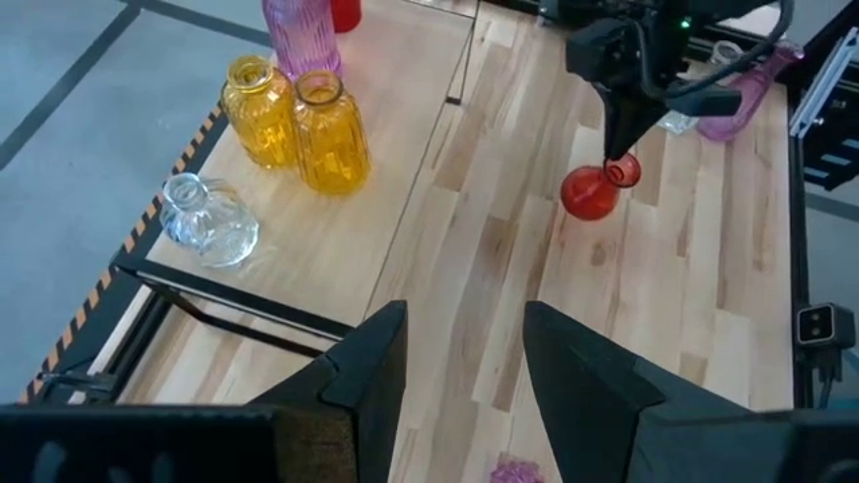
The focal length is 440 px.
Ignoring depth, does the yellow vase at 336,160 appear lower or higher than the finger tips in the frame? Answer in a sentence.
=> In the frame, the yellow vase at 336,160 appears higher than the finger tips.
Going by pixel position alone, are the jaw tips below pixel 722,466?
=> No.
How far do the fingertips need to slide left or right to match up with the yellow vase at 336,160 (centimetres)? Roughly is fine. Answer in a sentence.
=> Seen from the wrist camera, the yellow vase at 336,160 is offset from the fingertips by 9cm left.
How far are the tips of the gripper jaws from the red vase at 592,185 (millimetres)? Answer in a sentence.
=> Measured from the fingertips, the red vase at 592,185 is 436mm away.
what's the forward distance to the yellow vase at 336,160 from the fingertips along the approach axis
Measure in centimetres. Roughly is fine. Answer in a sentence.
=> Looking down the gripper's axis, the fingertips are behind the yellow vase at 336,160 by 28cm.
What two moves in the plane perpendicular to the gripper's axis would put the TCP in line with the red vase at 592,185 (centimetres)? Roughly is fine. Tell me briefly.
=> You'd move 17cm right and 5cm down.
